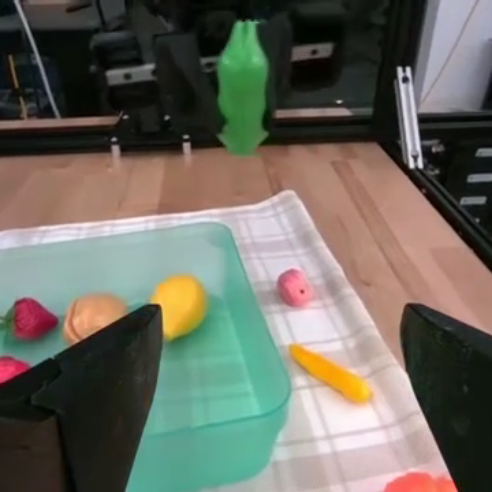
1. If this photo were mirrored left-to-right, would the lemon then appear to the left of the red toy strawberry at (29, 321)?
yes
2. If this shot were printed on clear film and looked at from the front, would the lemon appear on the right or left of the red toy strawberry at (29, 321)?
right
